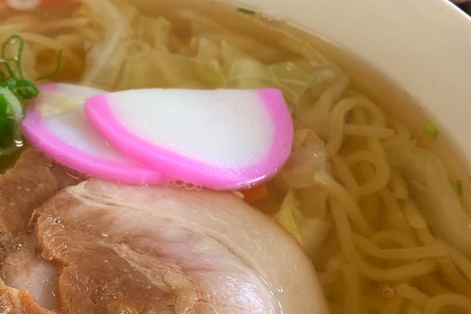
**Along the viewing direction, how far away is the pink and white kamaboko slice near (199,131)?
[A] 23.5 centimetres [B] 45.8 centimetres**
[A]

**depth of pixel (365,72)
[A] 25.8 centimetres [B] 12.4 centimetres**
[A]

**What's the distance to pixel (423,242) from the camera position?
[A] 10.6 centimetres [B] 23.0 centimetres**
[B]

**Give me the depth of pixel (108,195).
[A] 46.8 centimetres [B] 97.0 centimetres [C] 22.6 centimetres [D] 10.9 centimetres**
[C]

**Please tell me the depth of pixel (379,186) as seen from the camera.
[A] 6.2 centimetres [B] 12.2 centimetres [C] 24.0 centimetres**
[C]

**Distance from pixel (108,195) to the pink and white kamaboko slice near (199,131)?**
2.6 centimetres

**If you measured straight from pixel (423,242) to pixel (379,186) with a ruler, what would you get?
[A] 3.5 centimetres [B] 1.7 centimetres**
[B]

